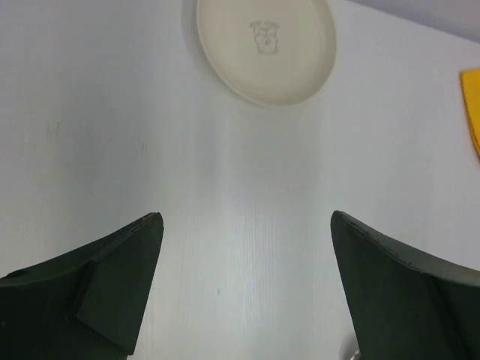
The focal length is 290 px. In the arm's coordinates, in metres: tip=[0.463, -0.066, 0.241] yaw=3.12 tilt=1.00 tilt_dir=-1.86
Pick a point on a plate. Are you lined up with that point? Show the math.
Plate: pixel (271, 49)
Spot straight below the gripper: (179, 209)
Offset right in the image ≈ 0.117 m
Offset up in the image ≈ 0.218 m
Image right, in the arm's axes = (cos(yaw), sin(yaw)) = (cos(3.12), sin(3.12)) = (-1.000, 0.022)
Image up, in the arm's axes = (-sin(yaw), cos(yaw)) = (-0.022, -1.000)
Move = offset right * image right + offset up * image up = 0.117 * (-1.000, 0.022) + 0.218 * (-0.022, -1.000) = (-0.122, -0.215) m
Target = tip + move = (0.463, -0.066) + (-0.122, -0.215) = (0.341, -0.281) m
Length of the move = sqrt((-0.122)^2 + (-0.215)^2) = 0.247 m
Lined up (within 0.02 m)? 0.247 >= 0.02, so no
